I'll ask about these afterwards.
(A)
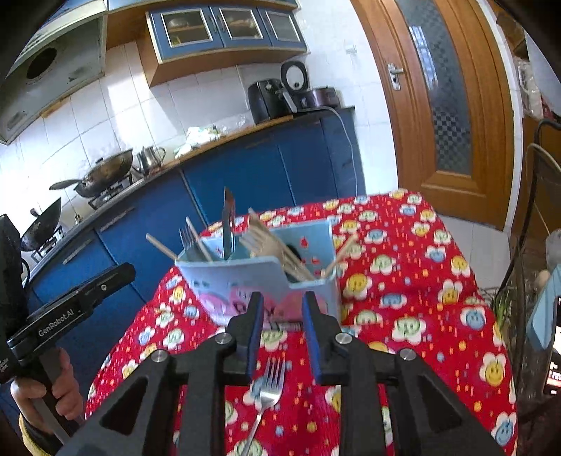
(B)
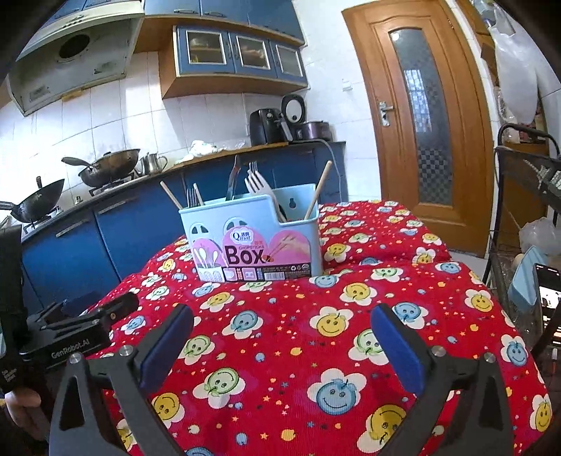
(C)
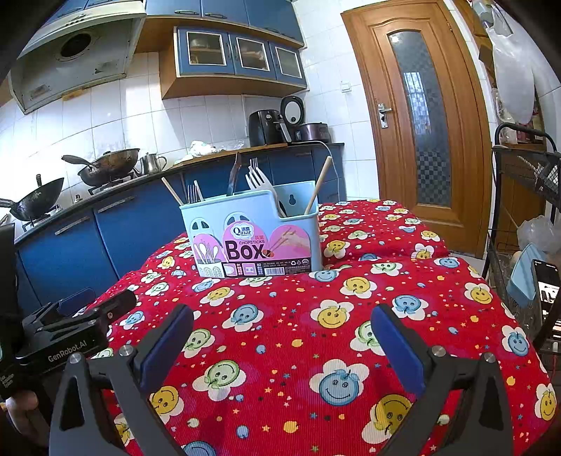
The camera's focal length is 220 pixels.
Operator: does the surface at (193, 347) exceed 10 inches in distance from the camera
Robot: no
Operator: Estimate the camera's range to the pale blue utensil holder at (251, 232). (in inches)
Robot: The depth is 10.5 inches.
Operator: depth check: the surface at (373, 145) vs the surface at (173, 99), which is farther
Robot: The surface at (373, 145) is further.
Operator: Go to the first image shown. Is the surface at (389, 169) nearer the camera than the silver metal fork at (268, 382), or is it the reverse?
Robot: The nearer one is the silver metal fork at (268, 382).
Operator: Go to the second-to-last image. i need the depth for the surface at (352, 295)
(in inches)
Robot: It's 8.4 inches away.
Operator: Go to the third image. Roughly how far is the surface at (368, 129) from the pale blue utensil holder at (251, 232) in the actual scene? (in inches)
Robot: roughly 58.5 inches
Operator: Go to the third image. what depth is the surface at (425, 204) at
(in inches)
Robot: Looks like 48.7 inches.
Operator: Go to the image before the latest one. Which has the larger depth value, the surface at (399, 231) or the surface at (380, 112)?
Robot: The more distant is the surface at (380, 112).
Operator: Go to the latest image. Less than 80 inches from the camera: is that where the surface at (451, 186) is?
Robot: yes
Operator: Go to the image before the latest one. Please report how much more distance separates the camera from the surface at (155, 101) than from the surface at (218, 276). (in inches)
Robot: 25.8 inches more distance.
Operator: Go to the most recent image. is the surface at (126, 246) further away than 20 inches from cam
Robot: yes
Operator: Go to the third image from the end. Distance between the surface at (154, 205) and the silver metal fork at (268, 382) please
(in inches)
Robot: I'd say 27.2 inches.
